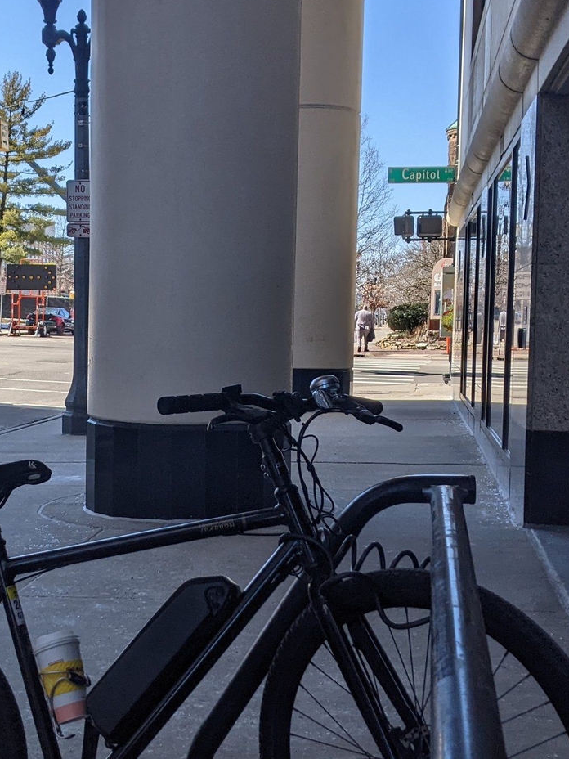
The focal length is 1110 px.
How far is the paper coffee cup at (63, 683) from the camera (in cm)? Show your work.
Edges: (53, 632), (73, 721)
Physical span ~ 22.2 cm
Apparent span = sqrt((73 - 53)**2 + (721 - 632)**2) = 91 px
Distance = focal length * physical span / apparent span = 1110 * 22.2 / 91 = 270.8 cm
